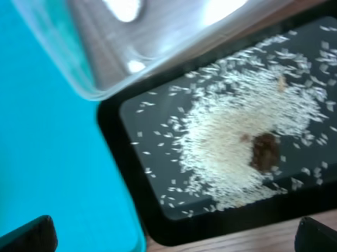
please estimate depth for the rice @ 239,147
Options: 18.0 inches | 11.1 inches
11.1 inches

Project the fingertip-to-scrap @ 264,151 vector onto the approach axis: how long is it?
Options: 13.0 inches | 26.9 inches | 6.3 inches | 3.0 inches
6.3 inches

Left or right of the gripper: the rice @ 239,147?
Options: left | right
right

